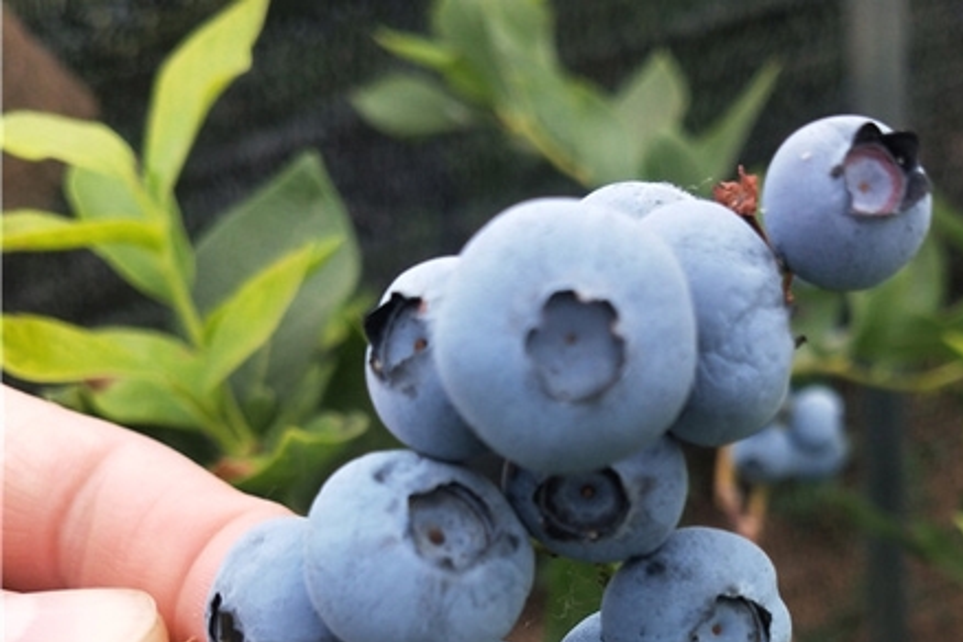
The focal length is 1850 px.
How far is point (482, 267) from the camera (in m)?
0.128
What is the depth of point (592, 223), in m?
0.128
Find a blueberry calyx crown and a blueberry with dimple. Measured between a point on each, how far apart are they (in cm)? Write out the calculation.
Blueberry calyx crown: pixel (882, 172), depth ≈ 14.9 cm
Blueberry with dimple: pixel (566, 335), depth ≈ 12.7 cm
Difference in the image plane ≈ 2.9 cm
Depth difference = 14.9 − 12.7 = 2.2 cm
Distance = √(difference in the image plane² + depth difference²) = √(2.9² + 2.2²) = 3.6 cm
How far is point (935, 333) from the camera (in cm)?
32.0
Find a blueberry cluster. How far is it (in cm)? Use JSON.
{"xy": [563, 473], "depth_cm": 13.6}
